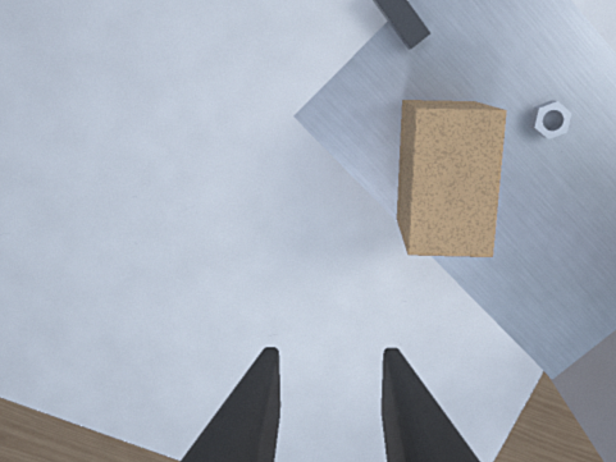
distance from camera to the box at (450, 177)? Reply in plain English.
The box at (450, 177) sits about 0.371 metres away.
distance from camera to the nut at (560, 124)? Reply in plain English.
The nut at (560, 124) sits about 0.441 metres away.
distance from camera to the block at (401, 15)? Reply in plain English.
The block at (401, 15) sits about 0.417 metres away.
distance from camera to point (421, 251)? Reply in plain English.
Point (421, 251) sits about 0.386 metres away.
distance from camera to point (119, 175)? Reply in plain English.
Point (119, 175) sits about 0.487 metres away.
distance from camera to point (520, 233)? Reply in plain English.
Point (520, 233) sits about 0.477 metres away.
How long would a straight line from the box at (450, 177) to the block at (401, 15) be? Reply in plain English.
Roughly 0.133 metres.
